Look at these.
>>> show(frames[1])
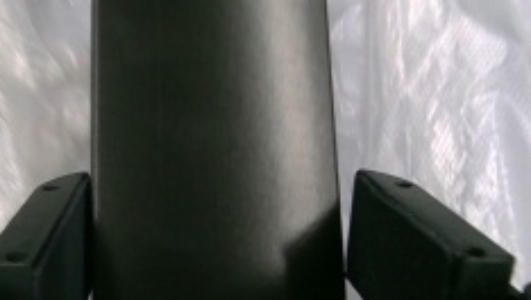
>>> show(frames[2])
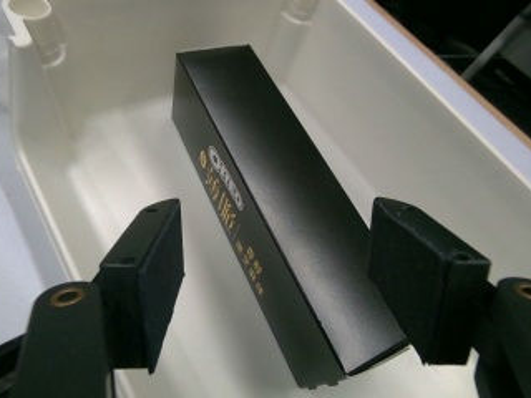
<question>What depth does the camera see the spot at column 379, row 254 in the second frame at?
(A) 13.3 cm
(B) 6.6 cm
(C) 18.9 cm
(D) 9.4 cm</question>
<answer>D</answer>
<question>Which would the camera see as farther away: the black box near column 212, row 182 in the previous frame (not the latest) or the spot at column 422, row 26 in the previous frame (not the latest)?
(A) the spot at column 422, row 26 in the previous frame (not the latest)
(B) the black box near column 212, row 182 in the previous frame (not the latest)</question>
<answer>A</answer>
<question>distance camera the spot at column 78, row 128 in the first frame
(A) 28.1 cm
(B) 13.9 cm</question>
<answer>B</answer>
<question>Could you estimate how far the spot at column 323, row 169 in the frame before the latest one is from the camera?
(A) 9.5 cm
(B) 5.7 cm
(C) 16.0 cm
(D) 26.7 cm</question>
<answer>A</answer>
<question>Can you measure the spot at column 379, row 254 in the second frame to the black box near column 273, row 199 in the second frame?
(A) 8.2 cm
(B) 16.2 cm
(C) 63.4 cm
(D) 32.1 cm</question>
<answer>A</answer>
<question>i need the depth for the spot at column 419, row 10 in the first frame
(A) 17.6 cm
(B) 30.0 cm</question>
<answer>A</answer>
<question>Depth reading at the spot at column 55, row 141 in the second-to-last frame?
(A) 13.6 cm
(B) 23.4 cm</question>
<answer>A</answer>
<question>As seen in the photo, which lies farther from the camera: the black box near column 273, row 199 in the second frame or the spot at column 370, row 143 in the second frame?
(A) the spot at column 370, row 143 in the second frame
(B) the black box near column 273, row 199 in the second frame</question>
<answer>A</answer>
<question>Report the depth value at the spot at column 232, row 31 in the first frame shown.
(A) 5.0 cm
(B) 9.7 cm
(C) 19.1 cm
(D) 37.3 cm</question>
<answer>B</answer>
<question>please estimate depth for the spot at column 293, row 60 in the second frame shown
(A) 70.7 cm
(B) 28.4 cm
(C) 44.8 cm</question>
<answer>B</answer>
